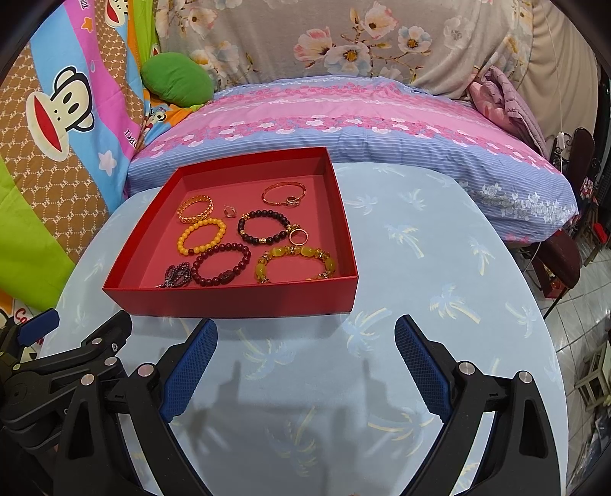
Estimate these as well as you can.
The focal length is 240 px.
**Question:** Find the difference in distance from the camera, pixel (277, 113) versus pixel (225, 445). Reply in plain English.
**Answer:** Along the optical axis, pixel (277, 113) lies beyond pixel (225, 445) by 40.0 centimetres.

**Question:** Figure out whether pixel (187, 358) or pixel (282, 330) is nearer the camera. Reply in plain English.
**Answer:** In the comparison between pixel (282, 330) and pixel (187, 358), the closer to the camera is pixel (187, 358).

**Question:** need distance pixel (187, 358) to pixel (109, 251)
Reply in plain English.
**Answer:** Measured point to point, pixel (187, 358) and pixel (109, 251) are 34.3 centimetres apart.

**Question:** How much distance separates the camera from pixel (433, 132)? Reply in plain English.
**Answer:** In this image, the depth of pixel (433, 132) is roughly 42.6 centimetres.

**Question:** what depth is pixel (238, 151) at
Reply in plain English.
**Answer:** By my estimate, pixel (238, 151) is 40.8 centimetres from the camera.

